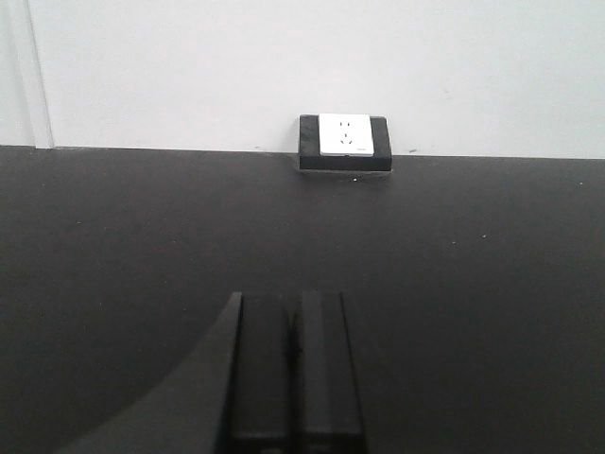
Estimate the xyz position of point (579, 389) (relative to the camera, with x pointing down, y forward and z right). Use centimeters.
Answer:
(12.9, 33.0, 20.5)

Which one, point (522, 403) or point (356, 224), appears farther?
point (356, 224)

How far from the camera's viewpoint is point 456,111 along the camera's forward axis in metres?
0.793

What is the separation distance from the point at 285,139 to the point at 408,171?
21.7 centimetres

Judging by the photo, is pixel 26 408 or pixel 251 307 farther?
pixel 26 408

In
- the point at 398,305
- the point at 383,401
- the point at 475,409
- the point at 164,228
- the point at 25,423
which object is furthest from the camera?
the point at 164,228

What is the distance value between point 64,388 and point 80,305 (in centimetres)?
9.7

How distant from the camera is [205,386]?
81mm

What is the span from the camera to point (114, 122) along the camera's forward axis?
787mm

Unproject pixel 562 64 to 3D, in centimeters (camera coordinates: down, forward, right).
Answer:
(-23.0, 76.2, 44.4)

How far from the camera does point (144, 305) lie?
1.328ft

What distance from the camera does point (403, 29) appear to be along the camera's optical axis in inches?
28.96

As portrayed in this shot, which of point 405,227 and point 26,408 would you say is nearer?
point 26,408

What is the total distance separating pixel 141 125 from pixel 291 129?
9.99 inches

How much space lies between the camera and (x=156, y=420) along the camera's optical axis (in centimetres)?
7.1

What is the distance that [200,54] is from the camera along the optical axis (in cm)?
74.5

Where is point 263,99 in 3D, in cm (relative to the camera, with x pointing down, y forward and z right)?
(-17.8, 77.8, -4.4)

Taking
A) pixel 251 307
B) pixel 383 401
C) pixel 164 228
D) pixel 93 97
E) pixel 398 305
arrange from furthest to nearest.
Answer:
pixel 93 97, pixel 164 228, pixel 398 305, pixel 251 307, pixel 383 401

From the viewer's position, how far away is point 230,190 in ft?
2.131

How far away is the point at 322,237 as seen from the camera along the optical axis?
53.0 cm

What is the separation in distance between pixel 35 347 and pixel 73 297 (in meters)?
0.065

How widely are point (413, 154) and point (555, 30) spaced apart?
0.939 ft

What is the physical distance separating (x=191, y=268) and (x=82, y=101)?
45.6cm
